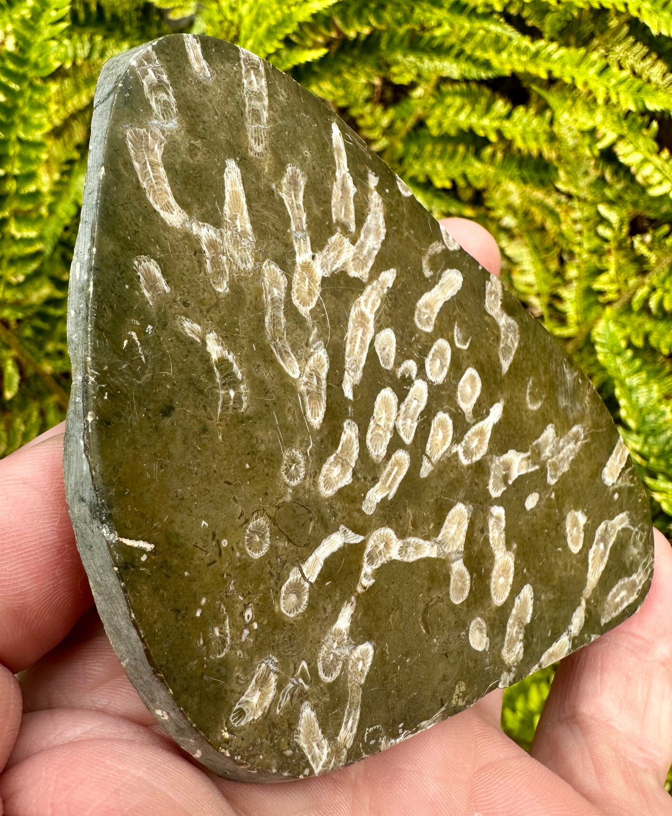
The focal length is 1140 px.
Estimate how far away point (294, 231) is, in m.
0.133
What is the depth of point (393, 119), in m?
0.188
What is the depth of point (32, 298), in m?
0.174
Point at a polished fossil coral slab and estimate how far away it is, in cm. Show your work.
Pixel: (316, 435)
Edges: (145, 46), (448, 715)
Apparent span = sqrt((448 - 145)**2 + (715 - 46)**2) = 734 px
Real span ~ 8.5 cm
Distance = focal length * real span / apparent span = 1140 * 8.5 / 734 = 13.2 cm
